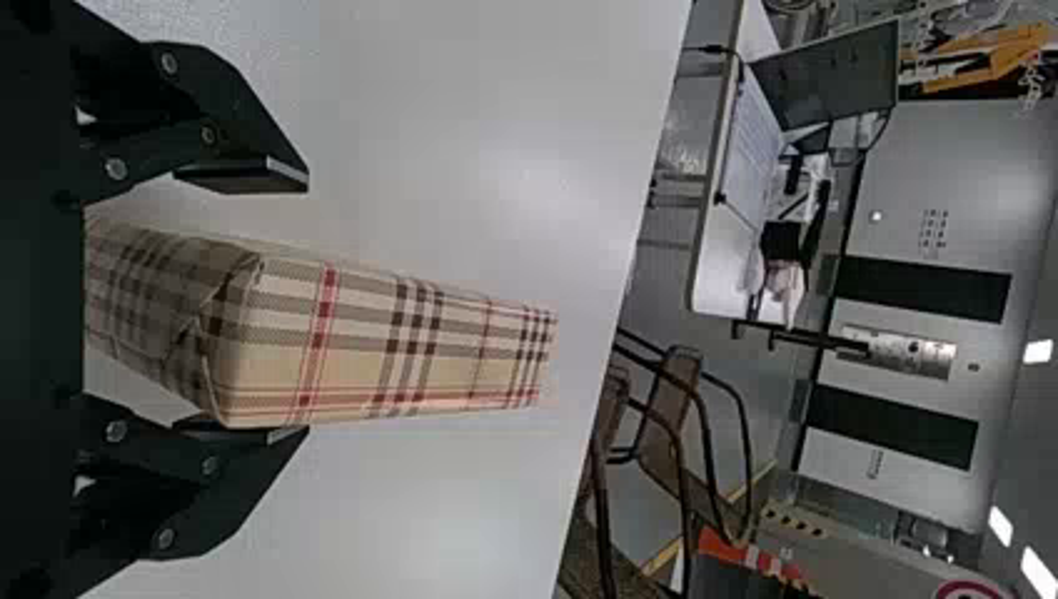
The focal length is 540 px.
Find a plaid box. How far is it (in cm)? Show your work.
Location: (288, 338)
Endpoints: (298, 423), (323, 261)
Size in pixels = √((323 − 298)² + (423 − 261)²) = 164 px
Physical size ≈ 3.1 cm
Depth = focal length × physical size ÷ size in pixels = 540 × 3.1 ÷ 164 = 10.2 cm
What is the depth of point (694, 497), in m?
1.66
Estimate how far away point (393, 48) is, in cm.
22.6
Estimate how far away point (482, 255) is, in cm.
30.0
